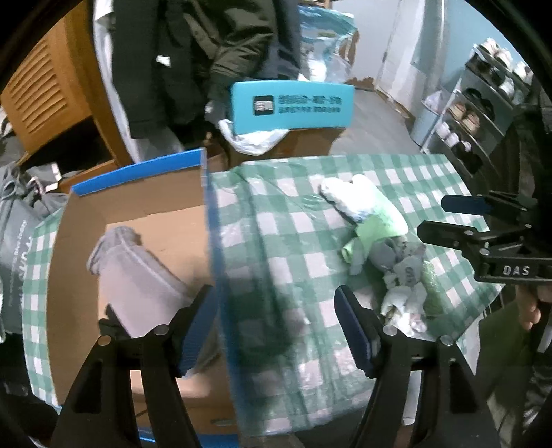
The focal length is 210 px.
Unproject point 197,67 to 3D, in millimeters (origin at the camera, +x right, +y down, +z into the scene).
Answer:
(-211, -449, 416)

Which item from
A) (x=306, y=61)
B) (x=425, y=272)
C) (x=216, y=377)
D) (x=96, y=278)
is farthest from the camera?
(x=306, y=61)

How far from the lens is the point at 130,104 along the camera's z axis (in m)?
0.367

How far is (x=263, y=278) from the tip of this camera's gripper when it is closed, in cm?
13.7

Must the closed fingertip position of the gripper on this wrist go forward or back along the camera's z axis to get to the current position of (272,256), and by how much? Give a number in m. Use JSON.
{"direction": "forward", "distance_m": 0.145}

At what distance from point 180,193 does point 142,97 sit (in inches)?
13.52

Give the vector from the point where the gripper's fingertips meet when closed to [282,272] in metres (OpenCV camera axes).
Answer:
(0.010, 0.016, 0.139)

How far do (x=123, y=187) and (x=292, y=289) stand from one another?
0.275 metres

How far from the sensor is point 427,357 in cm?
5.5

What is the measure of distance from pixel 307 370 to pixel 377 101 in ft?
6.249

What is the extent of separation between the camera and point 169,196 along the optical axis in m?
0.283

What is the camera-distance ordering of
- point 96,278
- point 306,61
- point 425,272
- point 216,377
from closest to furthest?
1. point 216,377
2. point 96,278
3. point 425,272
4. point 306,61

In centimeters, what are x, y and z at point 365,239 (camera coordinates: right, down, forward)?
(13.7, 1.0, 29.7)

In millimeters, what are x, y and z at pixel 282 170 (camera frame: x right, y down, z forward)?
(13, -107, 353)

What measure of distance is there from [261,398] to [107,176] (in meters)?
0.346

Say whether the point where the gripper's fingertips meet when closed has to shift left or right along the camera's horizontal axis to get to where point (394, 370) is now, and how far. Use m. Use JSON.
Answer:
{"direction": "right", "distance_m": 0.040}

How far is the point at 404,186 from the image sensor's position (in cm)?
38.4

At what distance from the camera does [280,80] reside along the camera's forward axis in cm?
45.5

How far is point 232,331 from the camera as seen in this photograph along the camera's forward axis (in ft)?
0.776

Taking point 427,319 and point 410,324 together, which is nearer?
point 410,324

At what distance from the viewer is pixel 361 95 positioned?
1.391 metres

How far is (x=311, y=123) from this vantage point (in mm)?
518

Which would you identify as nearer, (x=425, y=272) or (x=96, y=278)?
(x=96, y=278)

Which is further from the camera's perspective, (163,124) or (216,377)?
(163,124)

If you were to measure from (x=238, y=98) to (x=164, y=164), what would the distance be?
30.3cm

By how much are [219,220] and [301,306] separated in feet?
0.561

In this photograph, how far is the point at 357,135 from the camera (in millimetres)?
1062
